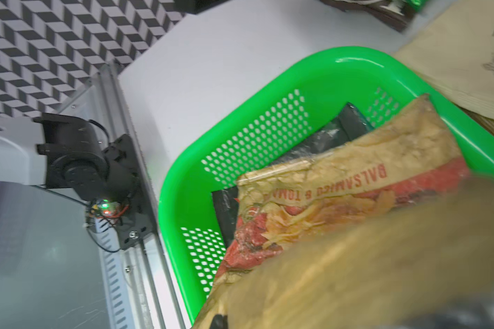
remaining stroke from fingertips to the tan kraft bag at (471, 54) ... 23.3 centimetres
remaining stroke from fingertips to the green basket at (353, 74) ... 18.6 centimetres
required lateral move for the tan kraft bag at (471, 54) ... right
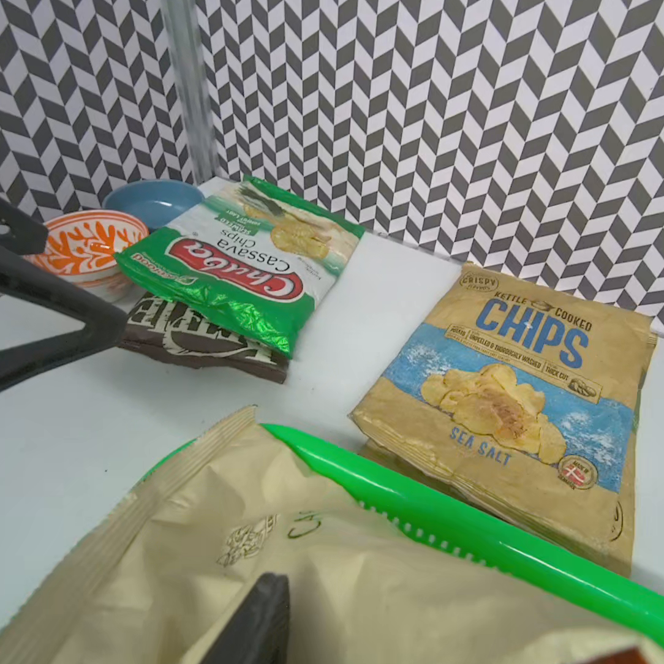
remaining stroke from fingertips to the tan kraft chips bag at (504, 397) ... 27.1 centimetres
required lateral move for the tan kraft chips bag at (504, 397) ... right
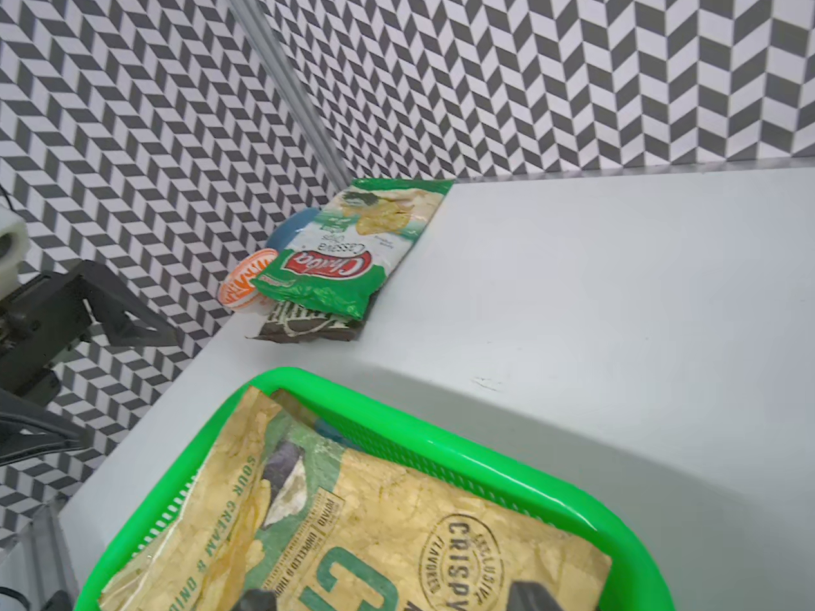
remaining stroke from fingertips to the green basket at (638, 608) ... 5.3 centimetres
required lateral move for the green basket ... right
